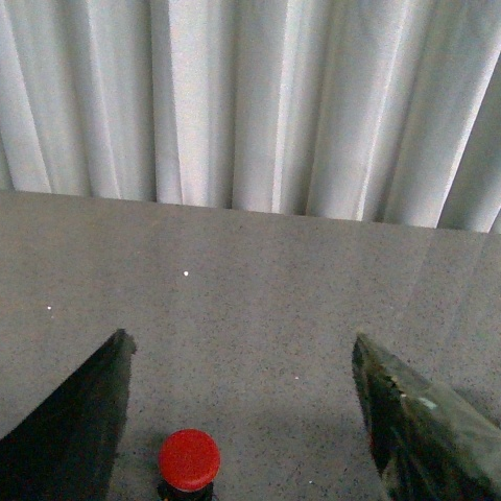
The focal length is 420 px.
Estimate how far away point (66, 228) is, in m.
0.665
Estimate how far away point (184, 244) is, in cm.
62.1
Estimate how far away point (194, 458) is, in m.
0.255
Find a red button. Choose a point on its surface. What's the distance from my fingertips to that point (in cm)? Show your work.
Where the fingertips would meet: pixel (237, 344), depth ≈ 10.2 cm
Red button: pixel (188, 460), depth ≈ 25.4 cm
Forward = object depth − fingertip depth = 25.4 − 10.2 = 15.2 cm
Right of the fingertips ≈ -1.7 cm
Down from the fingertips ≈ 10.4 cm
Straight-line distance = √(forward² + right² + down²) = √(15.2² + (-1.7)² + 10.4²) = 18.5 cm
